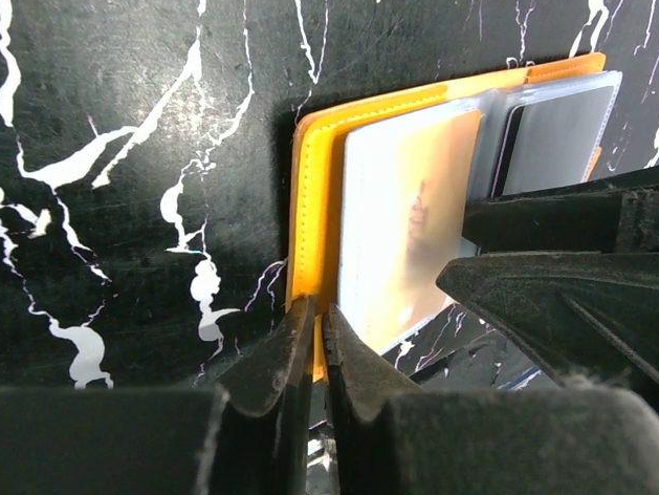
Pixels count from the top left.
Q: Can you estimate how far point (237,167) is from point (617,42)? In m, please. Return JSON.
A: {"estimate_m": 0.189}
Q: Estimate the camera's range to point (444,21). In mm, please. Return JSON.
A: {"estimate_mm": 133}
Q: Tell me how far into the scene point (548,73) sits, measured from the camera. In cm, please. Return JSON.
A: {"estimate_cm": 17.5}
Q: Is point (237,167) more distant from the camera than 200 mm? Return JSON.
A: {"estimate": false}
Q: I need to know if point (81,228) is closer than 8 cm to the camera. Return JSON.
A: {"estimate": false}
